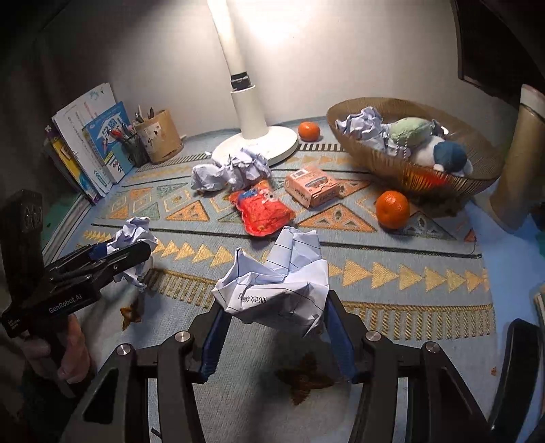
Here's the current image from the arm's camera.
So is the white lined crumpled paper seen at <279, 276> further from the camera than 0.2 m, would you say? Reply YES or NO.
NO
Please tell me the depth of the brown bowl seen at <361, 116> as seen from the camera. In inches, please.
8.4 in
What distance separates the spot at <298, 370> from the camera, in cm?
13.8 cm
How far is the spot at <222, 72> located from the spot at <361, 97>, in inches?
11.2 in
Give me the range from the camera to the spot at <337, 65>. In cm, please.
27.0 cm
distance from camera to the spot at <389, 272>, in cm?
17.1 cm
